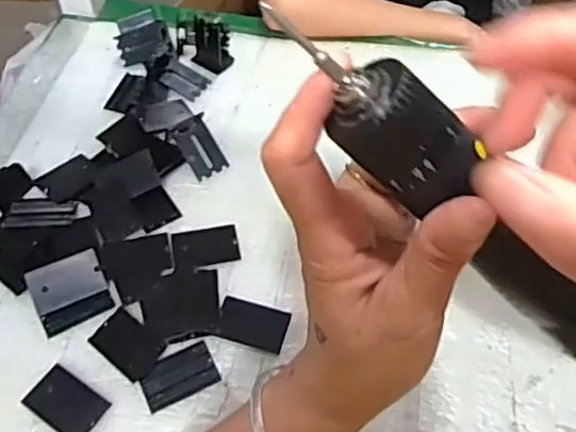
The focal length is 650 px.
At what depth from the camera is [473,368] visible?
51.1 centimetres

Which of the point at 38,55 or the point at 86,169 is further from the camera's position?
the point at 38,55

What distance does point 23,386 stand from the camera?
0.487 metres

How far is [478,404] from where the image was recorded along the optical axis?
0.494m

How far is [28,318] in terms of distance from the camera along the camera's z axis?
1.699 ft

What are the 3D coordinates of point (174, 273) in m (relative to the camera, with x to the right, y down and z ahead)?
(-0.094, 0.047, 0.542)

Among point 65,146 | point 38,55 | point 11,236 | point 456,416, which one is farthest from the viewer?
point 38,55

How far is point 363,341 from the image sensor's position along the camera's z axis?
0.238 metres

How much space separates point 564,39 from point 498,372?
39.4 cm

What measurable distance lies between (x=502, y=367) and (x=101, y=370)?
30.2 centimetres

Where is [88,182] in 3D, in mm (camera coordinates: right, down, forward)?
(-177, -30, 580)

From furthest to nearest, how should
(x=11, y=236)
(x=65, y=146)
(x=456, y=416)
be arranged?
(x=65, y=146)
(x=11, y=236)
(x=456, y=416)

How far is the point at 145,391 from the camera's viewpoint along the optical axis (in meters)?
0.487

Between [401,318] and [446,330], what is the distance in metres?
0.315

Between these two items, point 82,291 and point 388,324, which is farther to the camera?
point 82,291

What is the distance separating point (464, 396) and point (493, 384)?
0.025 m

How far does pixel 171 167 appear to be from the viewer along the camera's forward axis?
2.015 feet

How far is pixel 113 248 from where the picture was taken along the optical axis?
548 millimetres

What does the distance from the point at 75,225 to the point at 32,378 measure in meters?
0.134

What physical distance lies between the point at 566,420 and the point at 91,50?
0.575 metres

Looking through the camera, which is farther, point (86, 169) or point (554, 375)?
point (86, 169)

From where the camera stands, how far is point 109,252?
21.49 inches

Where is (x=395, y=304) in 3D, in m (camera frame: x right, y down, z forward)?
(0.037, 0.030, 0.230)
